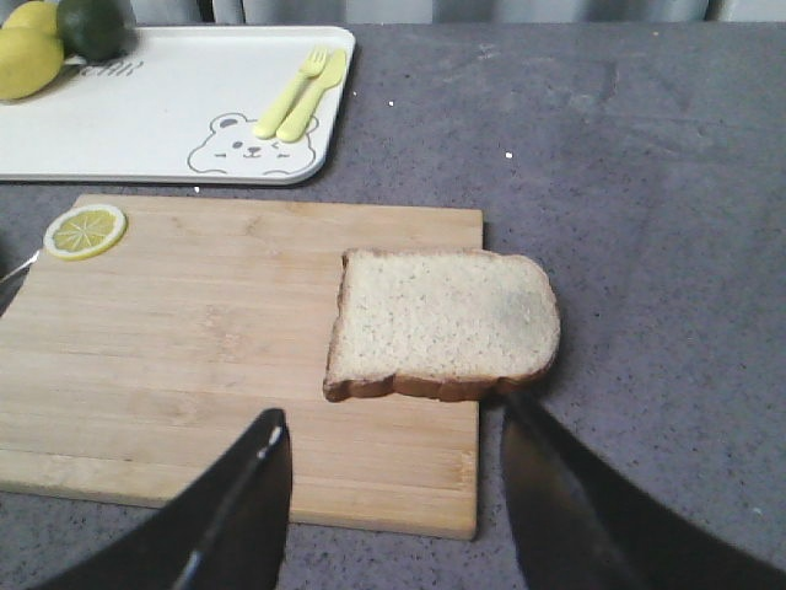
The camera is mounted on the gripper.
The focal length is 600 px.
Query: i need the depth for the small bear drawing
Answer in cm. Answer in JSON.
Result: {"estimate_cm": 55.2}
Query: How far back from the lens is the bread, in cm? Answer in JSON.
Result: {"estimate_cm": 37.1}
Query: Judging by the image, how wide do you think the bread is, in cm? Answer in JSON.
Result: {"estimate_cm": 13.7}
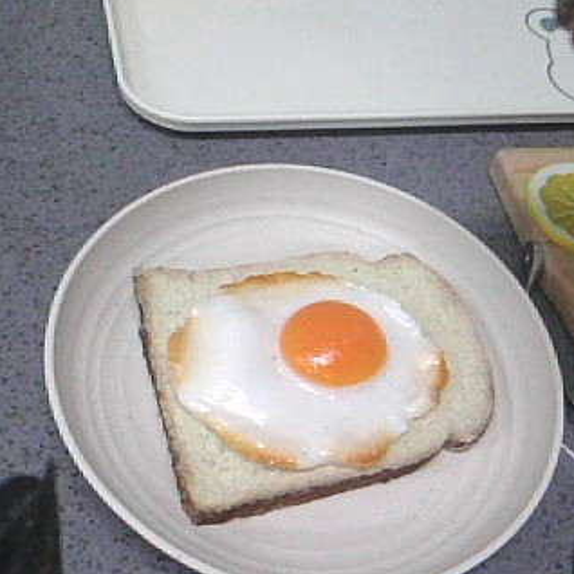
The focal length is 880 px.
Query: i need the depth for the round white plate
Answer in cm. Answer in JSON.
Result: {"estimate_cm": 32.0}
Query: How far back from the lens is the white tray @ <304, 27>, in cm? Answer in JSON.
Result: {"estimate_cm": 50.1}
